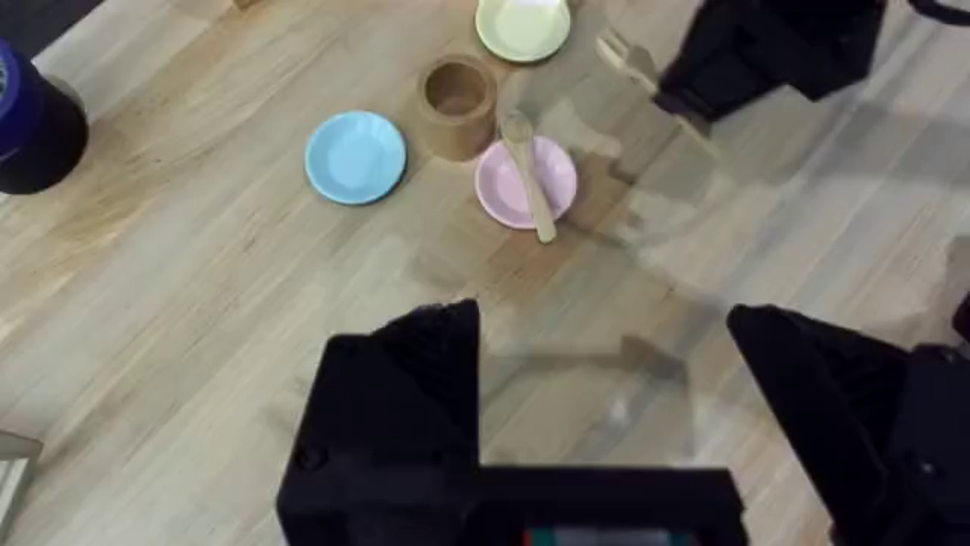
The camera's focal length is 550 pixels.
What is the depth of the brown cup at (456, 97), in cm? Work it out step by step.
Actual span ≈ 7.6 cm
Opposite edges: (456, 55), (456, 160)
Apparent span = 160 - 55 = 105 px
Depth = focal length * actual span / apparent span = 550 * 7.6 / 105 = 39.8 cm
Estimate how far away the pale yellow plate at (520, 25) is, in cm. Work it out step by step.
Actual span ≈ 7.6 cm
Opposite edges: (478, 31), (569, 31)
Apparent span = 569 - 478 = 91 px
Depth = focal length * actual span / apparent span = 550 * 7.6 / 91 = 45.9 cm
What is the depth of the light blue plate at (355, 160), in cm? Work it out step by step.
Actual span ≈ 7.9 cm
Opposite edges: (305, 157), (405, 157)
Apparent span = 405 - 305 = 100 px
Depth = focal length * actual span / apparent span = 550 * 7.9 / 100 = 43.5 cm
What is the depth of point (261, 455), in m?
0.39
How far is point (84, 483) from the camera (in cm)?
39.0
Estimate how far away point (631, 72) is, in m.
0.34
